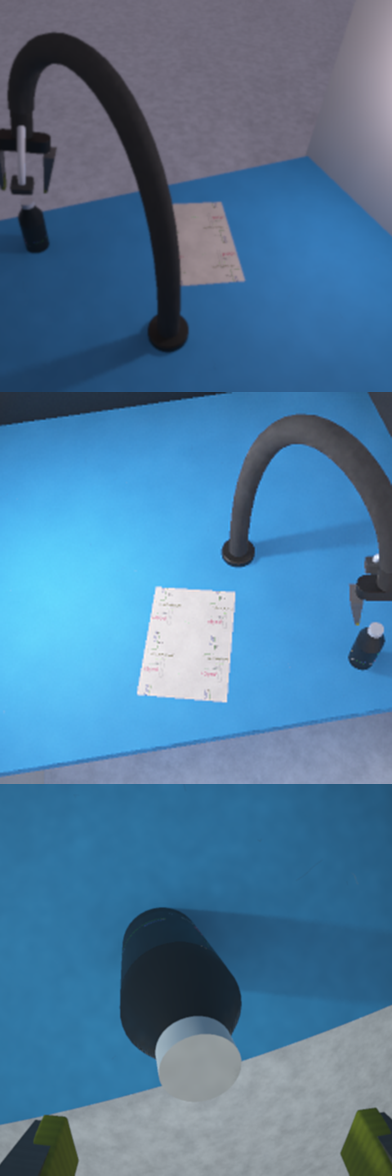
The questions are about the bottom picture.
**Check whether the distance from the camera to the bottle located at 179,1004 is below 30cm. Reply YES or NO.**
YES

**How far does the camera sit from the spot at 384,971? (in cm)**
31.2cm

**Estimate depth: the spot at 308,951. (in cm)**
28.9cm

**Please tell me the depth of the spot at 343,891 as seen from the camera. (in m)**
0.275m

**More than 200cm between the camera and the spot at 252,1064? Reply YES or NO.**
NO

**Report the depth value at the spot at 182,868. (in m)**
0.247m

